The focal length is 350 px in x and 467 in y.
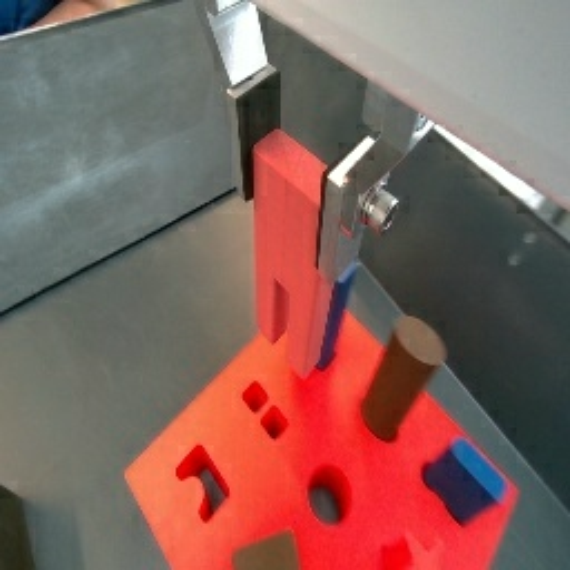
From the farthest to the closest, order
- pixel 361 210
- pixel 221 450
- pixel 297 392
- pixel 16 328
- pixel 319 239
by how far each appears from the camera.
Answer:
1. pixel 16 328
2. pixel 297 392
3. pixel 221 450
4. pixel 319 239
5. pixel 361 210

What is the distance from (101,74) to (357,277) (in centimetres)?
37.5

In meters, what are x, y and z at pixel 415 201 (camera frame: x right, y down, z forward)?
(0.150, -0.069, 0.380)

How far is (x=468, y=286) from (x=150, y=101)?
0.421 meters

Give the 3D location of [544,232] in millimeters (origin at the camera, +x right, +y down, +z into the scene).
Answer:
(229, -34, 297)

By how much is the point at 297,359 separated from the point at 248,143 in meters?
0.096

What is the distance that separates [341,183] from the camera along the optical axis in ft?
0.353

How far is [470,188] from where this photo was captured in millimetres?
332

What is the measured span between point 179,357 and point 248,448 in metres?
0.131

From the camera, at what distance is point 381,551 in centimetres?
25.8

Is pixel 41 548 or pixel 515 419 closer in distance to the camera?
pixel 41 548

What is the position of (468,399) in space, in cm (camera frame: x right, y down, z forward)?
(20.7, 9.4, 37.6)

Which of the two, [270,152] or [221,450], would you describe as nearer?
[270,152]

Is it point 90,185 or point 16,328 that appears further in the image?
point 90,185

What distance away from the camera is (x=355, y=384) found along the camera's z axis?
323 mm

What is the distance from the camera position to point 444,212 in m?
0.357

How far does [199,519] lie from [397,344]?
178 mm

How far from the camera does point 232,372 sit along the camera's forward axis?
0.322 m

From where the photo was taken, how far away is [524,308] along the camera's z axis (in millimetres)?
318

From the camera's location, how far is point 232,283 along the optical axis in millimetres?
433

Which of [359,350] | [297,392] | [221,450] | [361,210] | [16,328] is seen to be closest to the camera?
[361,210]

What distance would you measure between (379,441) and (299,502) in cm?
8.0

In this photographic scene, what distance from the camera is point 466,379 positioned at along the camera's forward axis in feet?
1.243
